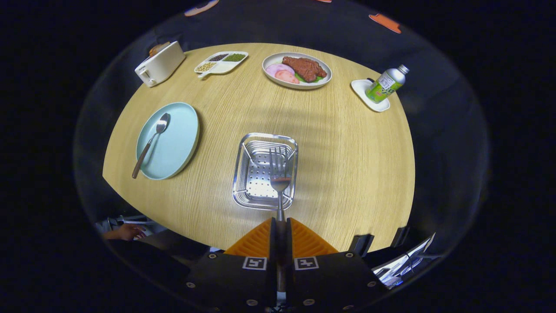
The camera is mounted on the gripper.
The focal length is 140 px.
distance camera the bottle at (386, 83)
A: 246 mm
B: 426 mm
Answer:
A: 246 mm
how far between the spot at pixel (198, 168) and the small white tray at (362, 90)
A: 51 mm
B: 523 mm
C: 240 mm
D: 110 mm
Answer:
B: 523 mm
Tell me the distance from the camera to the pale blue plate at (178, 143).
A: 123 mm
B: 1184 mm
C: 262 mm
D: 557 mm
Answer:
C: 262 mm
